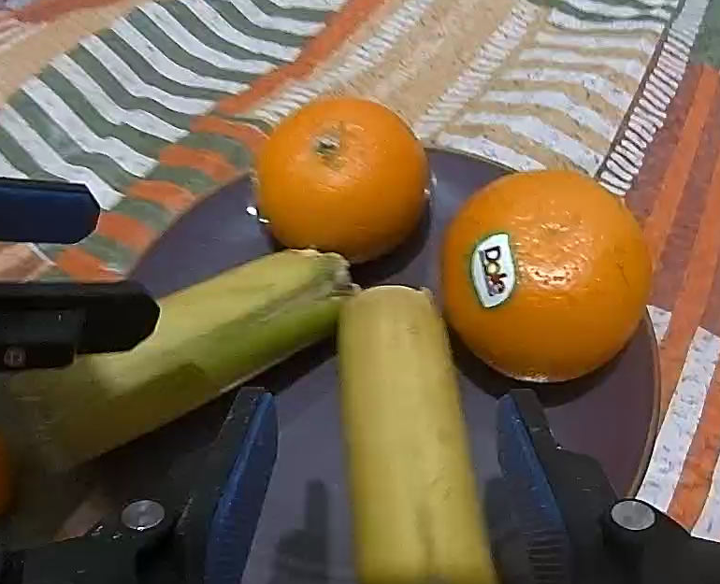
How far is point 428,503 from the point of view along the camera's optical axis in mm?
129

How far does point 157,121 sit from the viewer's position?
29.7 cm

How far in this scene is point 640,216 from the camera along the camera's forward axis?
0.231 m

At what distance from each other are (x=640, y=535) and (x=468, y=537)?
0.061 meters

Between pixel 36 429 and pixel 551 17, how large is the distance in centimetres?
35.3

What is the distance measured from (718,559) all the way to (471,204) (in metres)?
0.130

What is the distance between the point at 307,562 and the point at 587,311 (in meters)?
0.109

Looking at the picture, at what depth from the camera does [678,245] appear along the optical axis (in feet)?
0.708

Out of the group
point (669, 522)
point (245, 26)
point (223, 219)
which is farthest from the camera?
point (245, 26)

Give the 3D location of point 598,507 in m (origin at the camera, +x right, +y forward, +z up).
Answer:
(0.037, 0.081, -0.034)

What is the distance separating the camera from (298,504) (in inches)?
6.77

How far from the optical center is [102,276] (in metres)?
0.226

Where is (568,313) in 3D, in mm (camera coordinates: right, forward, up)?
(58, 153, -6)

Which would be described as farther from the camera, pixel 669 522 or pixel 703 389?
pixel 703 389

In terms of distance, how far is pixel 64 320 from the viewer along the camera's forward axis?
0.368 feet

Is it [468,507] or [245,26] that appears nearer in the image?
[468,507]

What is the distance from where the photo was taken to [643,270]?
0.159 metres

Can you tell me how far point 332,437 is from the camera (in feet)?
0.607

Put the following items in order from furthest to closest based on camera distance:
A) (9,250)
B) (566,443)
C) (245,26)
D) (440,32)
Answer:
(245,26) → (440,32) → (9,250) → (566,443)

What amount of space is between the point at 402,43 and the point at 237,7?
0.123 meters

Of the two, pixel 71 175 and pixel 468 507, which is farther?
pixel 71 175

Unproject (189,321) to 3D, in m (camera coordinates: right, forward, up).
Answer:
(-0.051, 0.169, -0.009)

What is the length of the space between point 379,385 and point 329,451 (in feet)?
0.135
